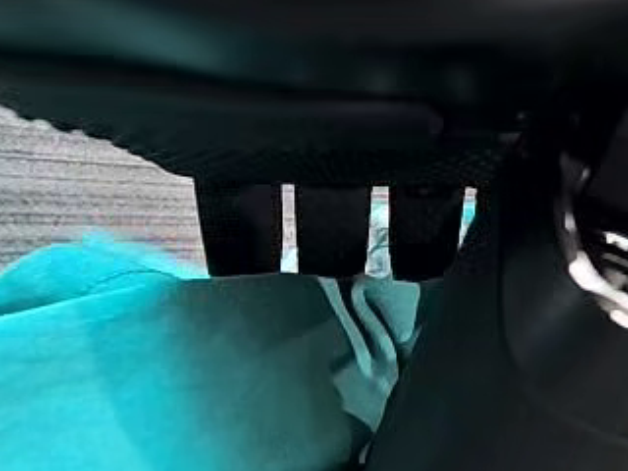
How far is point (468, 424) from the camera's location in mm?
69

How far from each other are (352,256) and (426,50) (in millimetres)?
69

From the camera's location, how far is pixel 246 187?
110 millimetres

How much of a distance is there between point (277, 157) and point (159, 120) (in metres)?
0.02

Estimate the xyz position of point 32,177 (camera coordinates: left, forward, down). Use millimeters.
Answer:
(249, 587, -49)

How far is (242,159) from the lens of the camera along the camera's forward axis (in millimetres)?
82

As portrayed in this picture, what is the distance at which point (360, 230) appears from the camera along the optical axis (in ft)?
0.38

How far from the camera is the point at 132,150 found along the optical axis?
0.08 meters

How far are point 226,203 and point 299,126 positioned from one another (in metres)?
0.05

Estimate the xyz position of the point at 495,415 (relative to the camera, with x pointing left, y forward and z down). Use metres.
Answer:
(-0.021, 0.066, 0.021)

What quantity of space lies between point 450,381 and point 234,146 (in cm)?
3.9

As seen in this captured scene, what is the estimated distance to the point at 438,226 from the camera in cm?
10.6

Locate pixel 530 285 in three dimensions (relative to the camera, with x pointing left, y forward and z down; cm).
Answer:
(-2.3, 6.2, 0.5)

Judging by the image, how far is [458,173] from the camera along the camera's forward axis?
3.15 inches

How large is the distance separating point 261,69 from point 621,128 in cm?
3.5

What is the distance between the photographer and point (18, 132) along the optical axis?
586mm

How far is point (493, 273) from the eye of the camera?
0.217 feet
